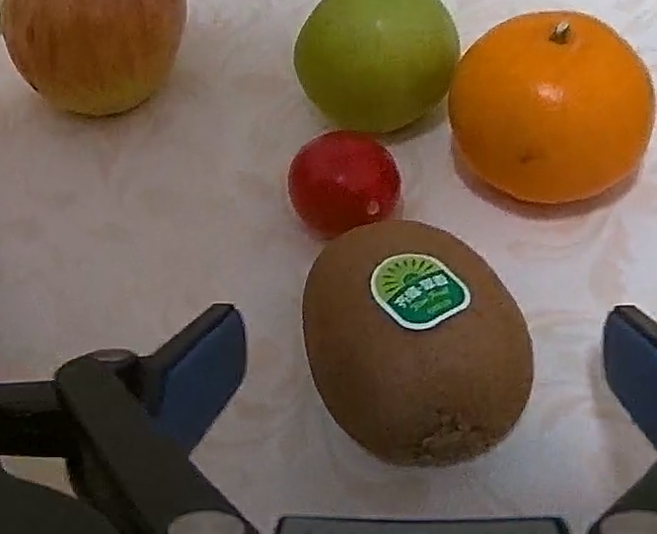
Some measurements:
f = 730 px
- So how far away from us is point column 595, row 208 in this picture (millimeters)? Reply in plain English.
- Point column 595, row 208 appears at a camera distance of 209mm.
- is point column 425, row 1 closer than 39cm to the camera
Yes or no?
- Yes.
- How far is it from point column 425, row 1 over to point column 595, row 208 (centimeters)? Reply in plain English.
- The segment joining point column 425, row 1 and point column 595, row 208 has a length of 8.3cm.
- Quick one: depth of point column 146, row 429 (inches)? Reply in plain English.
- The range from the camera to point column 146, row 429 is 3.2in.
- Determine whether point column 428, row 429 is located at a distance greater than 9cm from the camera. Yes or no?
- Yes.
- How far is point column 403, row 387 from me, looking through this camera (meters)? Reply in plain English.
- The camera is separated from point column 403, row 387 by 0.147m.
